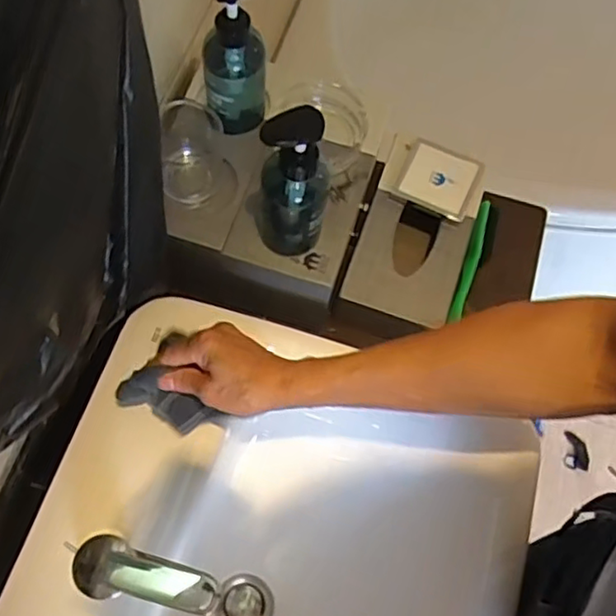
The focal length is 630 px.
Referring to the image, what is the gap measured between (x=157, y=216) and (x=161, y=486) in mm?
266

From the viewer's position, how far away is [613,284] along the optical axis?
3.779 feet

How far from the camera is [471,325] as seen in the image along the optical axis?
47.6 cm

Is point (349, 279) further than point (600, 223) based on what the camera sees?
No

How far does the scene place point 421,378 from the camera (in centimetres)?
48.3

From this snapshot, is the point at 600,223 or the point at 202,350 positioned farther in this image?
the point at 600,223

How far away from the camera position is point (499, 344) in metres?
0.46

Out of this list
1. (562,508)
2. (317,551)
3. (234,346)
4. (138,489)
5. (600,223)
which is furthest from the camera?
(562,508)

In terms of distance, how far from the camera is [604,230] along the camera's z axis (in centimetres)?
108.4

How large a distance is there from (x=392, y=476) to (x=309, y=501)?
0.313 feet

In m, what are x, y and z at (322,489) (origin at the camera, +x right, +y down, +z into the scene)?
(0.016, 0.198, 0.683)

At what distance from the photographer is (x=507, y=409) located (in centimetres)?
46.5

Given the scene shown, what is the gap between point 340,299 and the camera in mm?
725

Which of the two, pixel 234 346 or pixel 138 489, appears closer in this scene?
pixel 234 346

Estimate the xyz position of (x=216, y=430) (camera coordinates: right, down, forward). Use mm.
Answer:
(-90, 120, 609)

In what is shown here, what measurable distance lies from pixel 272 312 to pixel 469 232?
252mm

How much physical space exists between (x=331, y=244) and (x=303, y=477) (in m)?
0.25

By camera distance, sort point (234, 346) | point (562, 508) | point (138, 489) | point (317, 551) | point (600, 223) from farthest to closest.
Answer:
point (562, 508) > point (600, 223) > point (317, 551) > point (138, 489) > point (234, 346)

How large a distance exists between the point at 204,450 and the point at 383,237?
317mm

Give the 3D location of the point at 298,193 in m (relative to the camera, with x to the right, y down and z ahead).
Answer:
(-0.009, -0.104, 0.578)

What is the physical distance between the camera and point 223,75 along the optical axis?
2.123 ft

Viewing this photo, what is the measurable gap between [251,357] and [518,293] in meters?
0.42

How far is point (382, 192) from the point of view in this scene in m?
0.77
